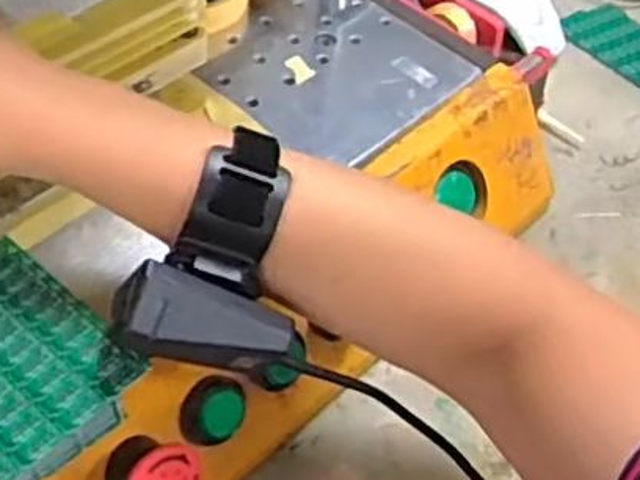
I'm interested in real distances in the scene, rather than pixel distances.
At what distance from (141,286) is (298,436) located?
6.65 inches

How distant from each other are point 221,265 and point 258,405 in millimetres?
123

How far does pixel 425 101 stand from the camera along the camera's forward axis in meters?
0.559

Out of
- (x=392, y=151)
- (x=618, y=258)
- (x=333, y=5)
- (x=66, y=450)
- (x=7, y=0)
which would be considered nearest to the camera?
(x=66, y=450)

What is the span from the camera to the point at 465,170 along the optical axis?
0.567 m

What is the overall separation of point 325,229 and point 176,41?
0.516 feet

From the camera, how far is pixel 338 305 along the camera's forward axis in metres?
0.408

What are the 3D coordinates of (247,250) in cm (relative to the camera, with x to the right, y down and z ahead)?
(-3.0, 0.4, 38.8)

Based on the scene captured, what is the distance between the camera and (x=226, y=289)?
38.7cm

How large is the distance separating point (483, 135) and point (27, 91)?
29.5cm

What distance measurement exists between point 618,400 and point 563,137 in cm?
33.5

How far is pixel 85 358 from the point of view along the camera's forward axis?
0.391 metres

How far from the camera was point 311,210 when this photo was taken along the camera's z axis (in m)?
0.402

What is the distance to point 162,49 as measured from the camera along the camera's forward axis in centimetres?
49.0

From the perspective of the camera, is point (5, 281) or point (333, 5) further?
point (333, 5)

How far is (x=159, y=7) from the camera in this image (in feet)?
1.545

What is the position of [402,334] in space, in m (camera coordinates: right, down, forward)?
(0.035, 0.039, 0.404)

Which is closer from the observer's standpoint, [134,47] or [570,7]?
[134,47]

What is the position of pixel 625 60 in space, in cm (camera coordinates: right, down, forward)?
(23.9, -14.1, 73.2)

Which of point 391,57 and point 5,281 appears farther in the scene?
point 391,57

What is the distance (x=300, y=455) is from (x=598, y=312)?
0.190 meters

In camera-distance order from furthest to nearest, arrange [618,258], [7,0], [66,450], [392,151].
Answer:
[618,258] > [392,151] > [7,0] > [66,450]

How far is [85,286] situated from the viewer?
1.510ft
